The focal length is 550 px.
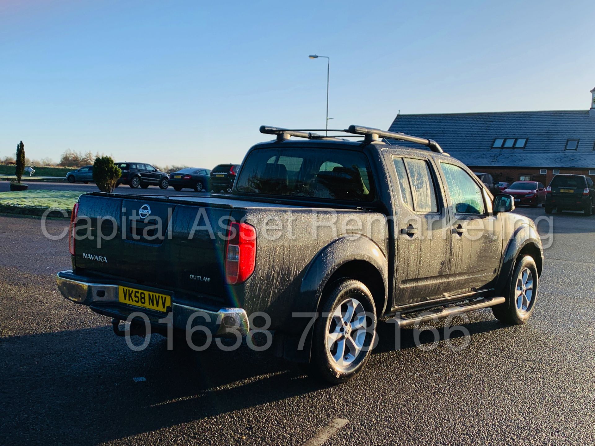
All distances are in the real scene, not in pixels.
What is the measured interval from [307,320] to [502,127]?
54742 millimetres

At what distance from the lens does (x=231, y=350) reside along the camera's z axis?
16.3 feet

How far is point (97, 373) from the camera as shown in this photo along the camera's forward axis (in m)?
4.21

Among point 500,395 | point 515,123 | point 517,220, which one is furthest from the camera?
point 515,123

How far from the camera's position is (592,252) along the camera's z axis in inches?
508

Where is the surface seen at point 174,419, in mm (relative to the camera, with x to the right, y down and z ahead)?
(-777, 1244, 3504)

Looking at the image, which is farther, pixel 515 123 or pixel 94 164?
pixel 515 123

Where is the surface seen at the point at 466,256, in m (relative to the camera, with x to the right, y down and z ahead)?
(1.68, 0.33, 5.49)

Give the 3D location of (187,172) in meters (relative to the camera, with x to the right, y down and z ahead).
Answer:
(-6.63, -3.06, 33.44)

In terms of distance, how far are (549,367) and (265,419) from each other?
8.86ft

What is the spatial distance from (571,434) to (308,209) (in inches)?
88.8

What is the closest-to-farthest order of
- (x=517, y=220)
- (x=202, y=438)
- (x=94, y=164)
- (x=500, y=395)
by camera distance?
(x=202, y=438) < (x=500, y=395) < (x=517, y=220) < (x=94, y=164)

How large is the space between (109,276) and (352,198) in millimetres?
2129

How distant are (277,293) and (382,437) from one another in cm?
113

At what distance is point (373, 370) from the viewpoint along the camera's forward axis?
4613 millimetres

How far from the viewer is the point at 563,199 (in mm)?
26188

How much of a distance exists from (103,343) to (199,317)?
1.83 m

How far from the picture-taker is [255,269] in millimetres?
3592

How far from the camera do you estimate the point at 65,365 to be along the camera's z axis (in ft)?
14.3

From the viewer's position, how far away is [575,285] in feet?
28.3

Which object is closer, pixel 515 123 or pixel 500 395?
pixel 500 395

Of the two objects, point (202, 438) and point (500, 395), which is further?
point (500, 395)

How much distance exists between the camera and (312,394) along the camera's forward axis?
4.04 m
